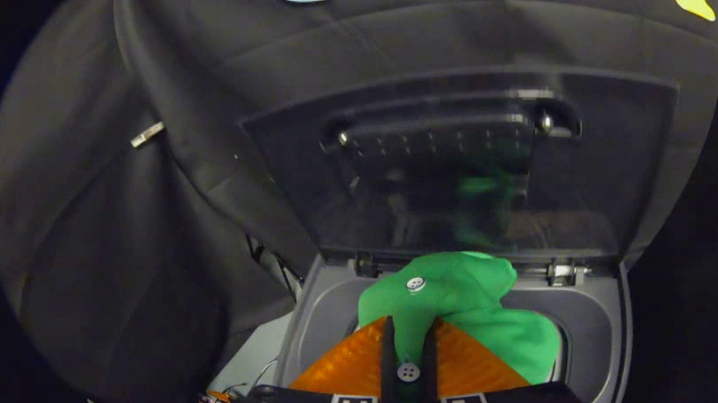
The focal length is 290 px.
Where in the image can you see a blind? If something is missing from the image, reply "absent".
absent
